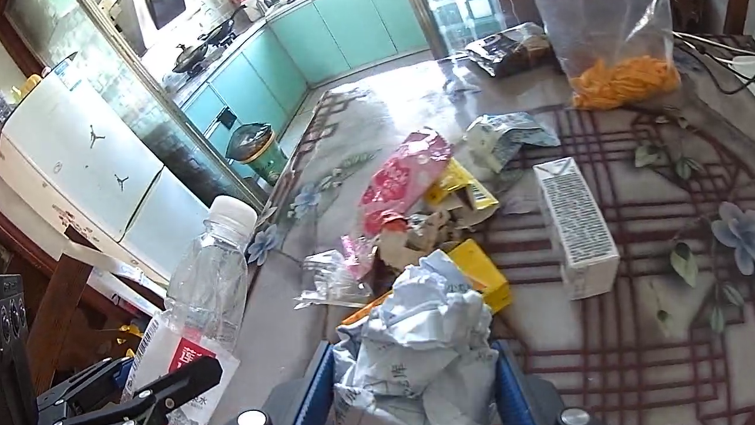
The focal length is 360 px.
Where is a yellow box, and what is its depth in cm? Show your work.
Position in the image: (485, 271)
Edge pixels: (459, 243), (507, 306)
Apparent span = sqrt((507 - 459)**2 + (306 - 243)**2) = 79 px
Actual span ~ 6.5 cm
Distance from the camera = focal length * actual span / apparent span = 360 * 6.5 / 79 = 29.6 cm
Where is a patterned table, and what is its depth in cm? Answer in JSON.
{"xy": [711, 360], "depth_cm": 19.9}
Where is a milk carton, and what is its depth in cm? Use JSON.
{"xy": [579, 224], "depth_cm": 25.0}
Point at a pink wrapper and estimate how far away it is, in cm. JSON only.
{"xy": [399, 183], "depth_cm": 33.2}
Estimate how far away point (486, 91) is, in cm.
48.0
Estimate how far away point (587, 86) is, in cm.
36.8
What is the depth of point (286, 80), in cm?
244.6
